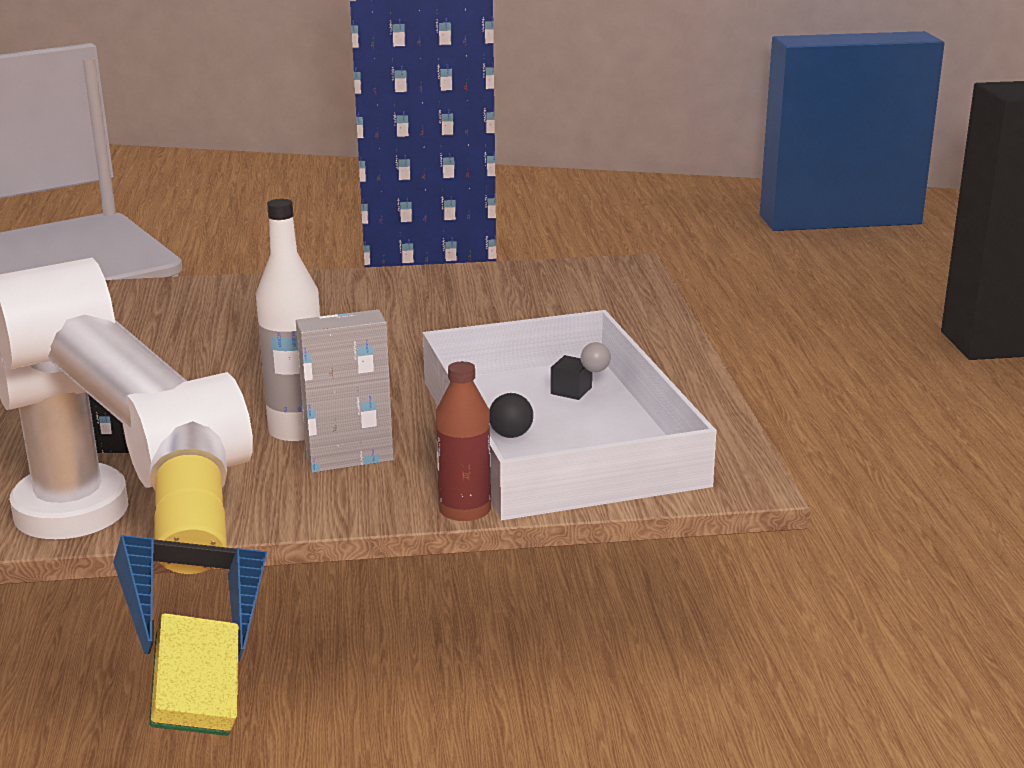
Operator: Estimate how far from the lens the sponge at (195, 675) is. I need it in m.
Robot: 1.20
Operator: Quick one: depth of the box at (345, 389) (m)?
Robot: 1.68
Operator: How far away does point (346, 368) sit from the point where this was shot (m)?
Robot: 1.67
Operator: which of the bottle at (278, 323) and point (183, 655) does the camera see from farther away
Robot: bottle at (278, 323)
Operator: distance camera point (283, 392)
I need it in m.
Robot: 1.76
Operator: Guess how far point (394, 340) is from the lens. I need it in m.
Robot: 2.07
Operator: Is point (281, 402) nearer to the point the photo was taken from than point (162, 714)? (yes/no)
Robot: no
